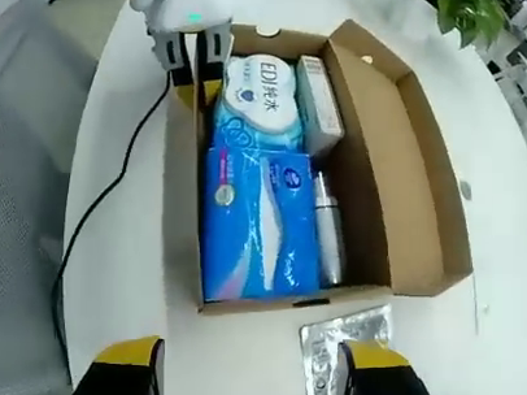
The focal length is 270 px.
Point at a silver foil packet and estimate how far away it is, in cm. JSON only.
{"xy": [367, 325], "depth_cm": 27.3}
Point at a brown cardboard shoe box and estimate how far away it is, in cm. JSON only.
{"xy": [391, 174], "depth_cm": 23.8}
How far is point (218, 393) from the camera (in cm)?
23.0
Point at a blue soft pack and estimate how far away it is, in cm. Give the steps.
Position in the image: (261, 254)
Edge pixels: (204, 224), (314, 224)
Apparent span = 314 - 204 = 110 px
True span ≈ 9.5 cm
Depth = focal length × true span / apparent span = 270 × 9.5 / 110 = 23.3 cm
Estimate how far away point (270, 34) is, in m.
0.263
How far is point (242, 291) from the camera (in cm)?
21.0
